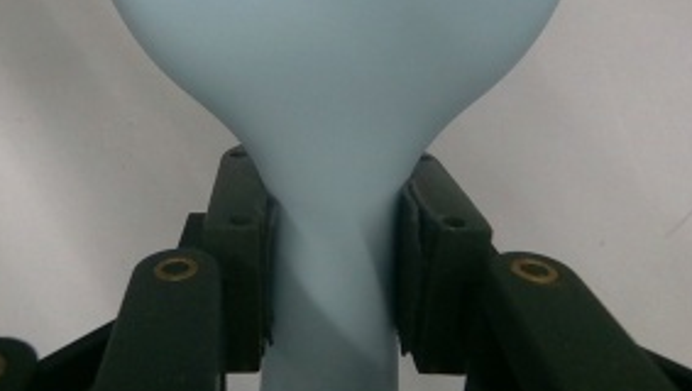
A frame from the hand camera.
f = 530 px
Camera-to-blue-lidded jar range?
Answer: No blue-lidded jar in view, so I can't say.
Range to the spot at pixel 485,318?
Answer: around 2.9 in
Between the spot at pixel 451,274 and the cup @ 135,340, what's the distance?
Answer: I don't see any cup in this image.
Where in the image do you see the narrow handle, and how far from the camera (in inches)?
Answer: 333,284, 3.5 in
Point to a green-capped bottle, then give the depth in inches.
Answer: This photo doesn't show any green-capped bottle.
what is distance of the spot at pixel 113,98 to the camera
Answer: around 6.7 in
